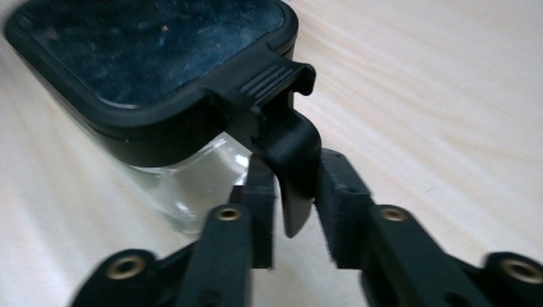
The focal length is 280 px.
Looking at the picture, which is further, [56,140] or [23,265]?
[56,140]

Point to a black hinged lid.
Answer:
(154, 58)

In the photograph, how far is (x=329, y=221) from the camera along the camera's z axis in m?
0.079

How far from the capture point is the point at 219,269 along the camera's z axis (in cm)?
5.2

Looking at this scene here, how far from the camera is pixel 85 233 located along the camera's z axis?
0.135m

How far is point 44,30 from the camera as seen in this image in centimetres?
8.0

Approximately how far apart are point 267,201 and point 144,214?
95 millimetres

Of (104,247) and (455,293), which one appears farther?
(104,247)

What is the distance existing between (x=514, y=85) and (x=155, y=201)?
10.55 inches

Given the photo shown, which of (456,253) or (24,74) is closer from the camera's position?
(456,253)

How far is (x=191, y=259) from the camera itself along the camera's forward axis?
0.178 ft

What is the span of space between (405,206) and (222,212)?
0.119 m

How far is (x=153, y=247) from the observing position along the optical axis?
5.19 inches

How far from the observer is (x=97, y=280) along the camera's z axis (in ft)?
0.174

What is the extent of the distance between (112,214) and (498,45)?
32.2 cm

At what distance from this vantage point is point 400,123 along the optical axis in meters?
0.184

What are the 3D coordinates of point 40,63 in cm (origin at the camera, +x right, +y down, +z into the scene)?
(-6.3, -2.5, 7.6)

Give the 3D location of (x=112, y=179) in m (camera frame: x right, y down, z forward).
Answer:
(-0.087, 0.014, 0.151)
